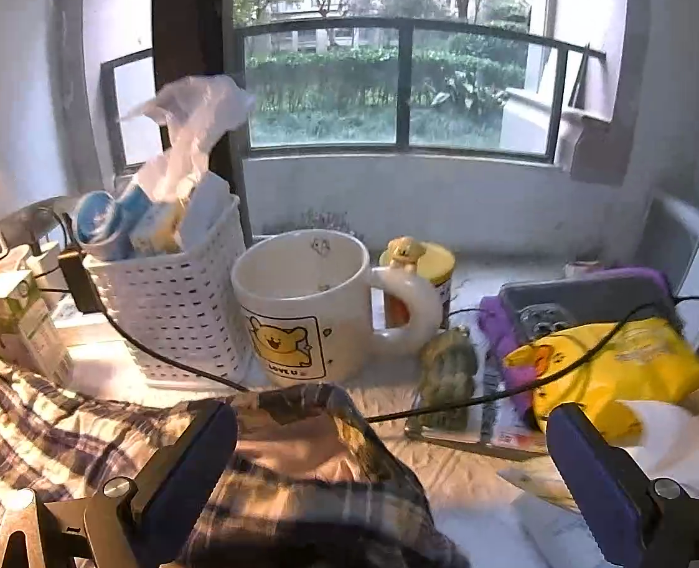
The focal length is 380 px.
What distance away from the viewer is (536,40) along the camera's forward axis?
4.611 feet

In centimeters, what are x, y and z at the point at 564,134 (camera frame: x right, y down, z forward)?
(103.7, -75.4, 156.3)

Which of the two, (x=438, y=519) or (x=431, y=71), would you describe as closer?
(x=438, y=519)

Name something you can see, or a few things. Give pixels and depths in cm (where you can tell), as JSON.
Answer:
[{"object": "black cable", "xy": [458, 405]}, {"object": "yellow bag", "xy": [614, 370], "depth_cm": 15.7}, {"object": "bear mug", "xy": [309, 302], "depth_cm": 22.3}, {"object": "pants", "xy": [296, 526]}, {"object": "white basket", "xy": [172, 296], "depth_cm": 21.8}]

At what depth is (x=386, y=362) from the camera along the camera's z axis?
0.900 ft

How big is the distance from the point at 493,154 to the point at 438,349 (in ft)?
5.735

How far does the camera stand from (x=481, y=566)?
0.481 feet

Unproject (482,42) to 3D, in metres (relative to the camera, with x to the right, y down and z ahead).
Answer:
(0.599, -1.161, 1.479)

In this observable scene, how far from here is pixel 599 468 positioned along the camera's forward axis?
6.6cm

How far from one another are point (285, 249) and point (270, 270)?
21mm

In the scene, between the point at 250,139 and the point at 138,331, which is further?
the point at 250,139

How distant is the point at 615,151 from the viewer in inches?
56.82

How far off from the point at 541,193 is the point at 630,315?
1.694m

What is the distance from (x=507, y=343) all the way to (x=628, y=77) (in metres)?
1.829

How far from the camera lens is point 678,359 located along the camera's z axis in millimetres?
153

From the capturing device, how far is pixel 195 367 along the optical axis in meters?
0.249

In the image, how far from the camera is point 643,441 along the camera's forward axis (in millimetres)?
104

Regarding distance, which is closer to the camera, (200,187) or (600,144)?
(200,187)
